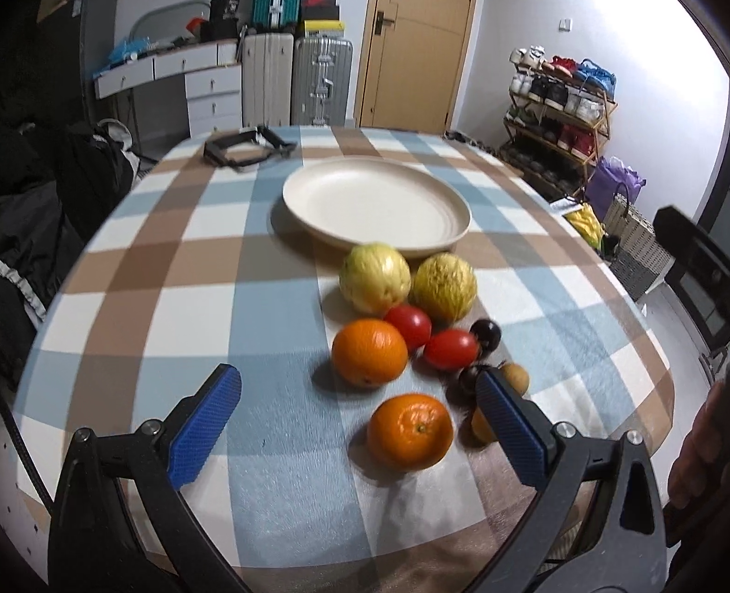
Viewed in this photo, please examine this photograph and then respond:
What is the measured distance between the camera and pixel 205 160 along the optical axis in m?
0.364

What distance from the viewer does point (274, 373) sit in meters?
0.162

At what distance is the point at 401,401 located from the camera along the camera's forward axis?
5.03 inches

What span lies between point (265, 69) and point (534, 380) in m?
1.780

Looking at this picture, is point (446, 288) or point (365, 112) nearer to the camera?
point (446, 288)

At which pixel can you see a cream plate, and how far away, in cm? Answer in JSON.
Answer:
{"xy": [319, 198], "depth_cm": 29.6}

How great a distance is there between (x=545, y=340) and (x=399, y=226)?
17.8 cm

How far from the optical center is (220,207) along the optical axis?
0.275 m

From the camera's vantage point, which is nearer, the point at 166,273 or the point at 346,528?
the point at 346,528

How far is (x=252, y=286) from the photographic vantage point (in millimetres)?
206

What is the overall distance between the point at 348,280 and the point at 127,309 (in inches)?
7.07

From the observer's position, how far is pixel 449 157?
48.8 cm

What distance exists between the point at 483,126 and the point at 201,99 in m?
2.115

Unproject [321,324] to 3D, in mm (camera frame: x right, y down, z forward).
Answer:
(-29, 19, 192)

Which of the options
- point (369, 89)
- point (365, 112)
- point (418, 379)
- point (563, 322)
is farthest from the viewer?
point (365, 112)

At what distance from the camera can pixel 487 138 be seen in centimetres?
192.9

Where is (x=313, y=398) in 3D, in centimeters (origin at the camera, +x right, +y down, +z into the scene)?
(-2.9, 5.9, 15.5)

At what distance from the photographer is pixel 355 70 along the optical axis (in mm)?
1672
